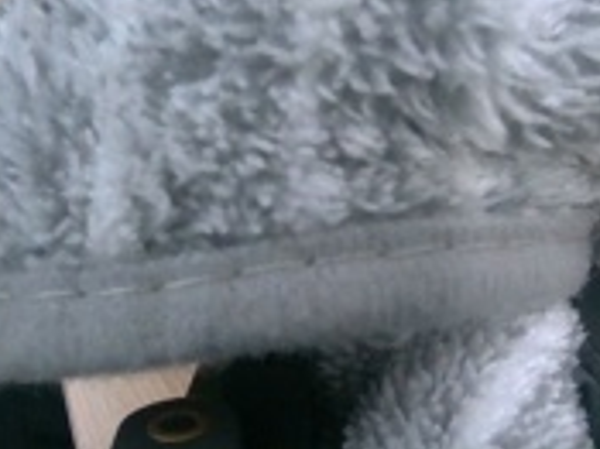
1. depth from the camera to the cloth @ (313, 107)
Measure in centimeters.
6.9
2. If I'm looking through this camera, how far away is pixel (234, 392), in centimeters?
7.9
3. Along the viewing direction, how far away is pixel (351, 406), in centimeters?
7.8
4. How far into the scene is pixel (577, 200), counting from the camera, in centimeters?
7.5
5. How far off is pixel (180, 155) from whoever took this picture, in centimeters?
6.9
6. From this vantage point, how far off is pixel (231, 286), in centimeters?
6.8
